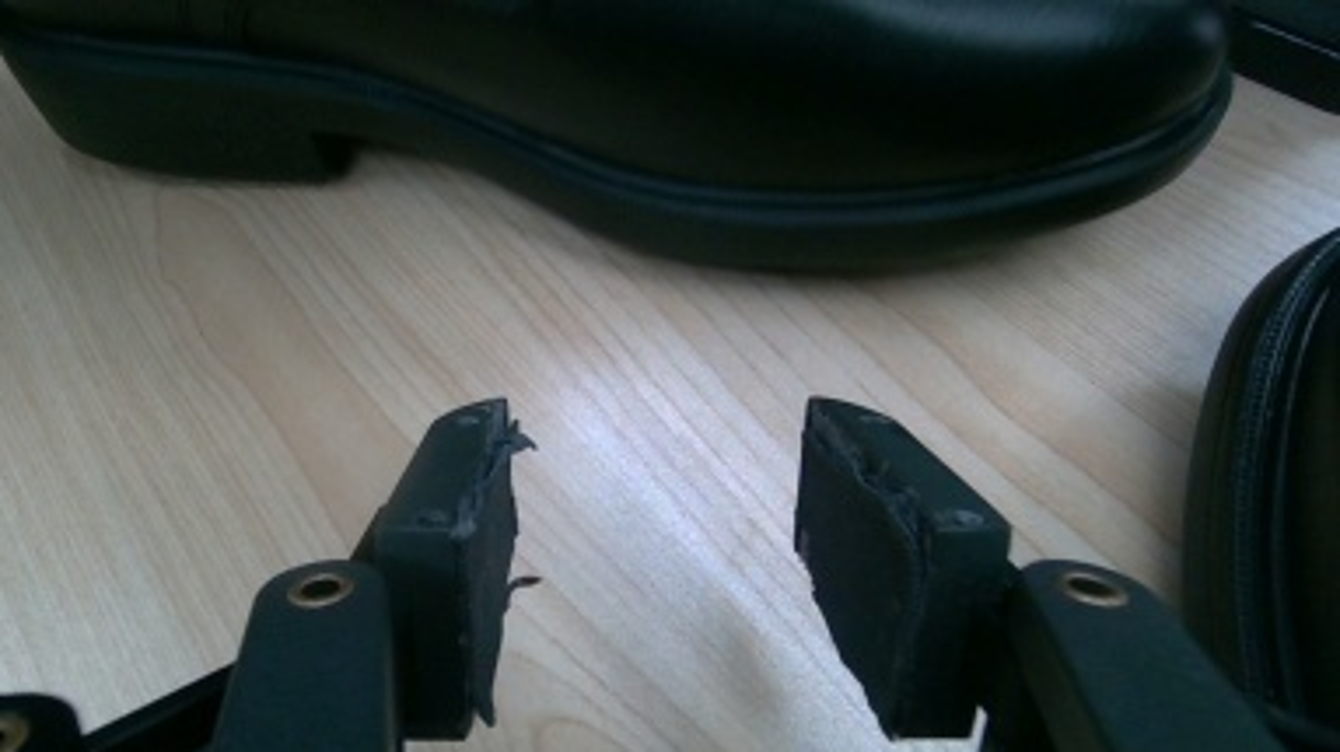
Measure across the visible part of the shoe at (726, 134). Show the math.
True size: about 26.4 cm
Edge pixels: (61, 134), (1208, 134)
Size in the image = 1208 - 61 = 1147 px
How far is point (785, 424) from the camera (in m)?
0.159
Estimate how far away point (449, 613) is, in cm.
7.3
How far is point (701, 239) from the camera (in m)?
0.164
